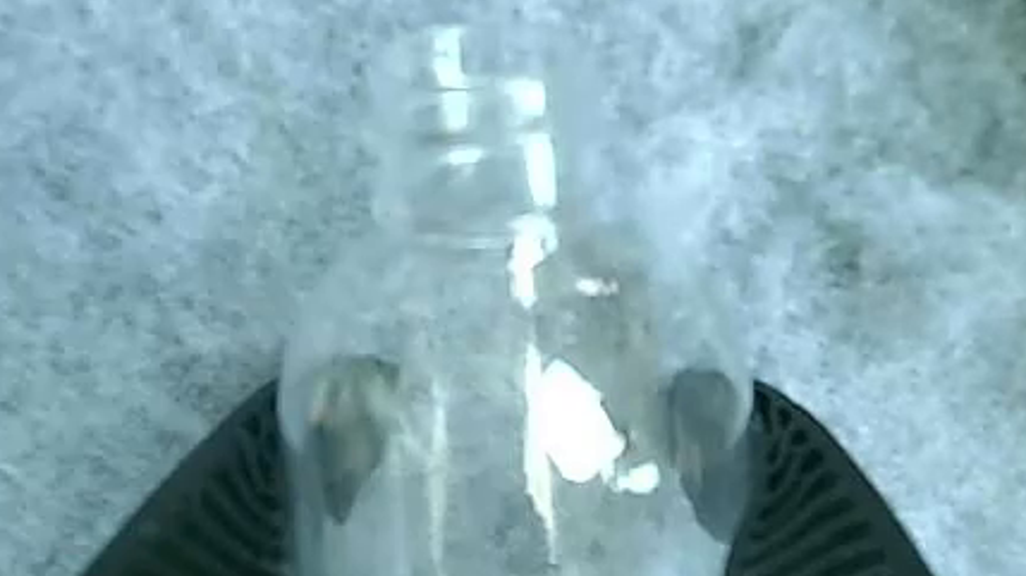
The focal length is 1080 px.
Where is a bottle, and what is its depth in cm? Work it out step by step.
Pixel: (520, 493)
Edge pixels: (281, 390), (749, 390)
Span in pixels = 749 - 281 = 468 px
Actual span ~ 4.7 cm
Depth = focal length * actual span / span in pixels = 1080 * 4.7 / 468 = 10.8 cm
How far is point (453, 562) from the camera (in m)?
0.099
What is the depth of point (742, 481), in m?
0.102
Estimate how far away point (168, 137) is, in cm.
10.8
